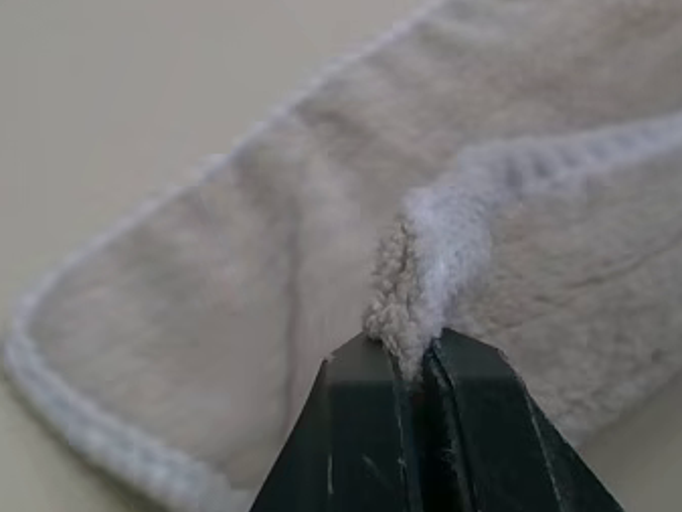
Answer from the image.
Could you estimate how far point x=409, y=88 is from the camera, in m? 0.25 meters
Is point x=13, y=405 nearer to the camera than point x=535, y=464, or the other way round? point x=535, y=464
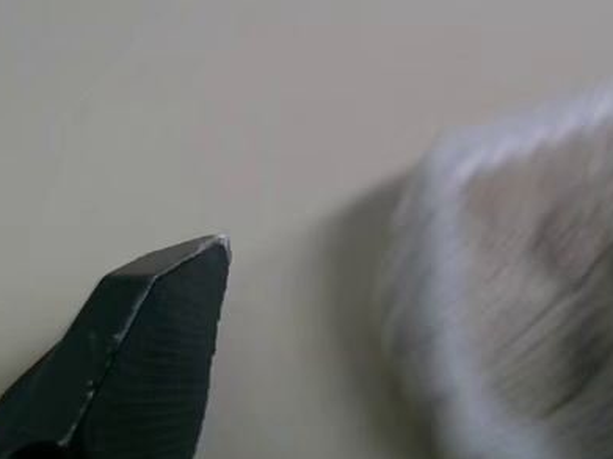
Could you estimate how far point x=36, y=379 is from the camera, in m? 0.07 meters
